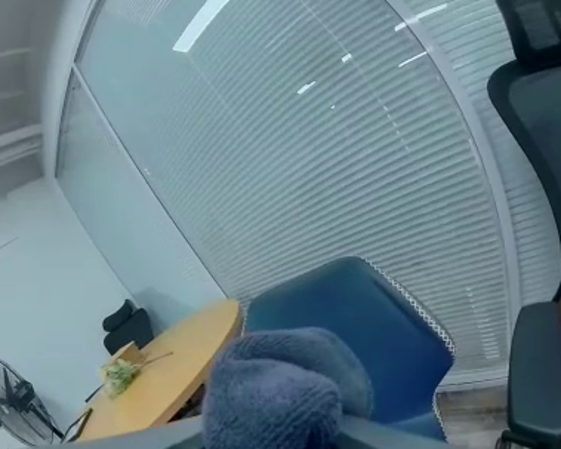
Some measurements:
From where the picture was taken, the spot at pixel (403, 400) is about 31.2 cm away.
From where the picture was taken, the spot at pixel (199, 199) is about 88.3 cm away.
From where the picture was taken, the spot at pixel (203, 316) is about 87.5 cm away.
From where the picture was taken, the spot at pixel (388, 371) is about 31.2 cm away.
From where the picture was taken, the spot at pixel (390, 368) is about 31.1 cm away.
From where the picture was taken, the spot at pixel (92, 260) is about 157.1 cm away.
